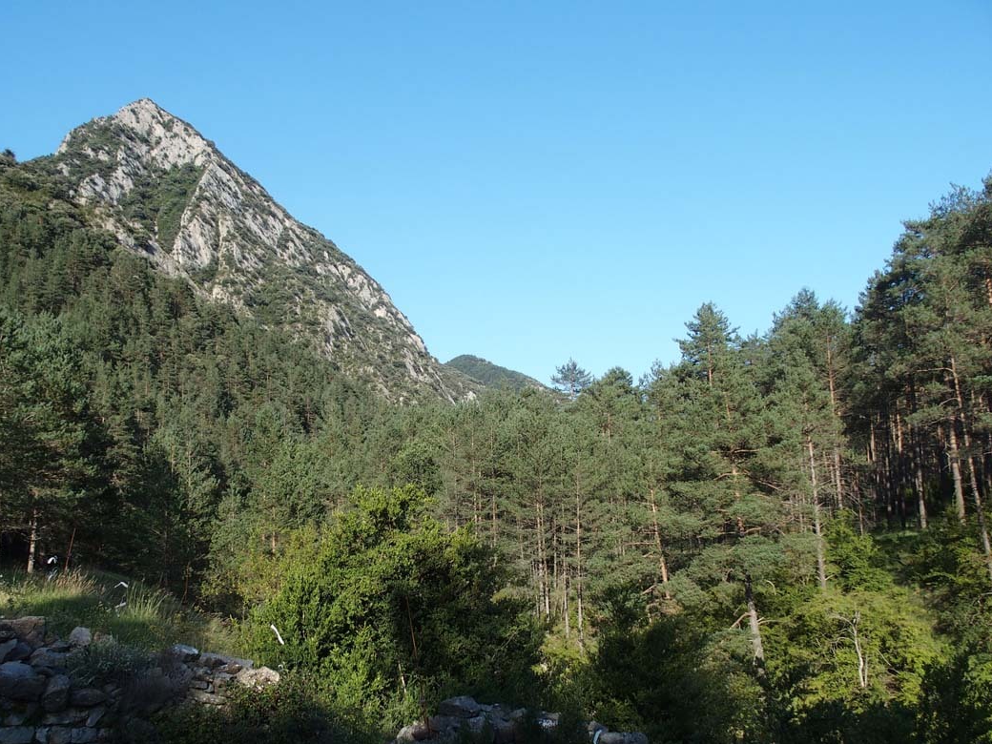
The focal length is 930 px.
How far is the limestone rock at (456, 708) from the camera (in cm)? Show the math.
Edge pixels: (438, 705), (481, 708)
Real size ≈ 35.3 cm
Size in pixels = √((481 - 438)² + (708 - 705)²) = 43 px
Distance from the camera = focal length · real size / size in pixels = 930 · 35.3 / 43 = 763.5 cm
